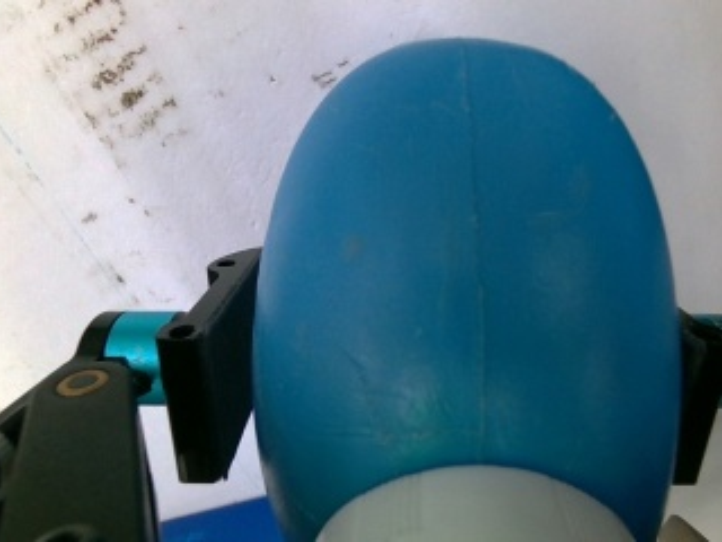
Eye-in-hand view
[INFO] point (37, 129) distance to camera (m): 0.215
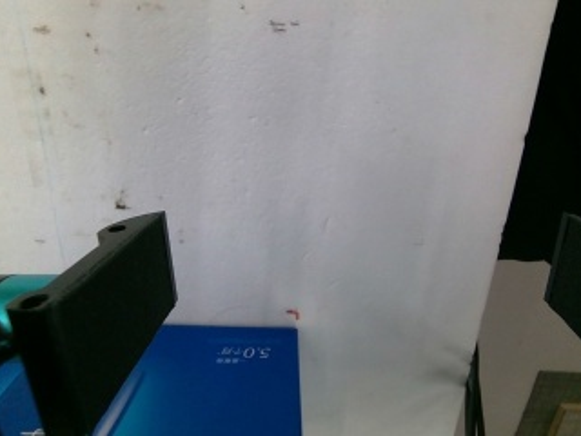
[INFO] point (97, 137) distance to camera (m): 0.244
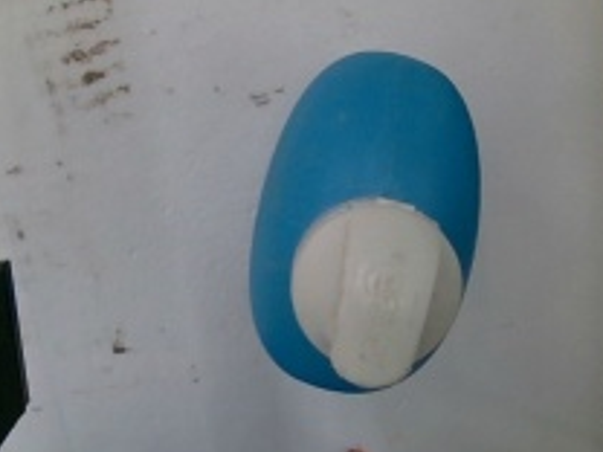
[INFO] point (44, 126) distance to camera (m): 0.304
